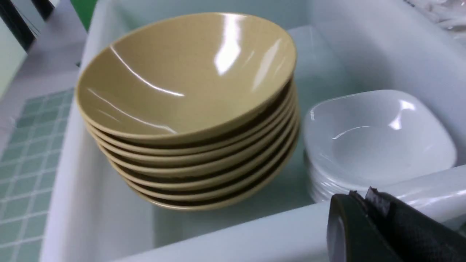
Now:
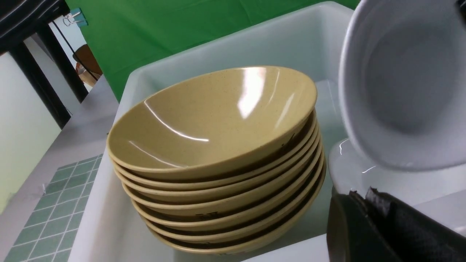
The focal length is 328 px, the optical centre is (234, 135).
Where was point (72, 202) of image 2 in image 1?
[46, 140]
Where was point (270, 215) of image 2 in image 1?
[244, 177]
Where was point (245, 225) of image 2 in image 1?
[219, 186]
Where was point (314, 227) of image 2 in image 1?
[286, 181]
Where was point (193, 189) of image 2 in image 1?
[170, 155]
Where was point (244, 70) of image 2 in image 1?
[223, 15]
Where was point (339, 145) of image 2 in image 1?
[312, 109]
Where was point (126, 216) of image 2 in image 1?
[102, 169]
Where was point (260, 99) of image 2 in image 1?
[239, 52]
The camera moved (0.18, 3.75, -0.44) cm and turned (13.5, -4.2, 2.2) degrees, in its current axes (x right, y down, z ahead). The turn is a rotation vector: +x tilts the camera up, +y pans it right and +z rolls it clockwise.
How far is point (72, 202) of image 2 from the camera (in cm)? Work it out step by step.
In image 1: (46, 140)
Lens distortion: small
Without the rotation = (46, 140) rotated by (-13.5, 4.2, -2.2) degrees = (73, 224)
Shift in y = 224 - 202 = 22 px
Pixels from centre = 224 - 135 = 89 px
Depth = (focal length * move down - pixels from centre * move ahead) / shift = (328 * 3.75 - 89 * (-0.44)) / 22 = (1230 - (-39.16)) / 22 = 1269.16 / 22 = 57.7 cm
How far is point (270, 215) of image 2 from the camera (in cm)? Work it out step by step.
In image 1: (244, 177)
Lens distortion: small
Without the rotation = (244, 177) rotated by (-13.5, 4.2, -2.2) degrees = (273, 259)
Shift in y = 259 - 215 = 44 px
Pixels from centre = 259 - 135 = 124 px
Depth = (focal length * move down - pixels from centre * move ahead) / shift = (328 * 3.75 - 124 * (-0.44)) / 44 = (1230 - (-54.56)) / 44 = 1284.56 / 44 = 29.2 cm
